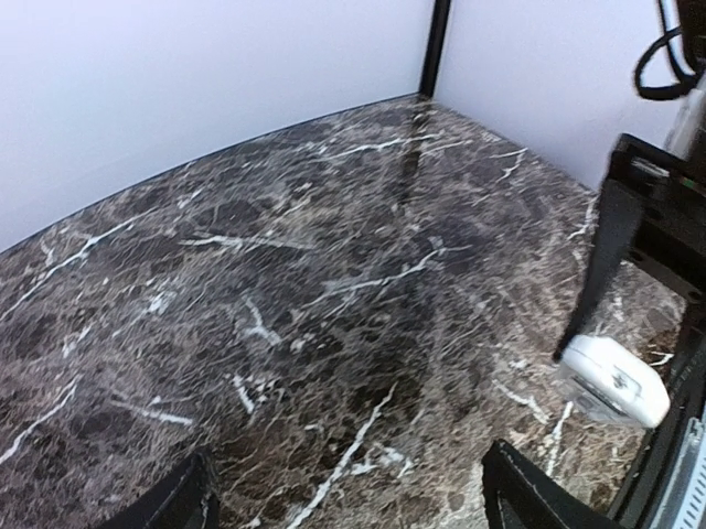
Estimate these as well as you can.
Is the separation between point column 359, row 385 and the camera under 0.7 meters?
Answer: yep
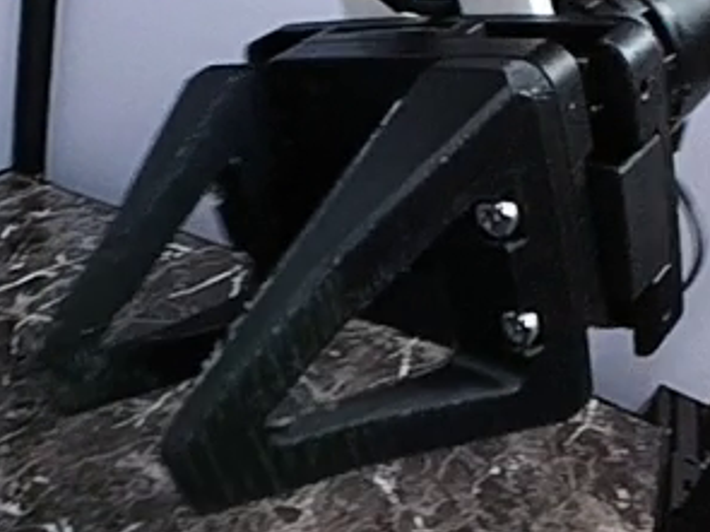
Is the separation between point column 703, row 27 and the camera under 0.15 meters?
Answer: nope
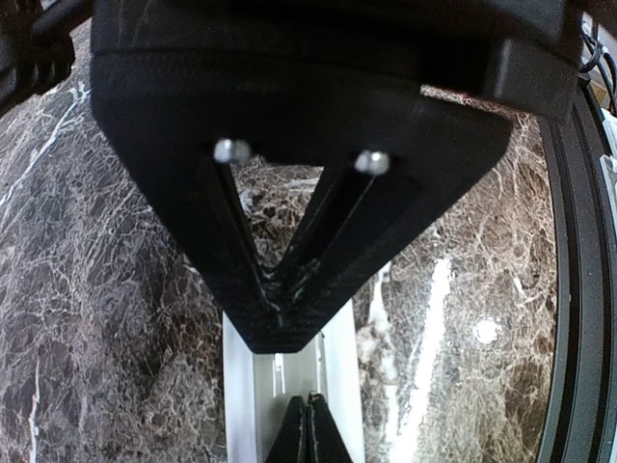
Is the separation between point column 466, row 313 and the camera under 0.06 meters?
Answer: nope
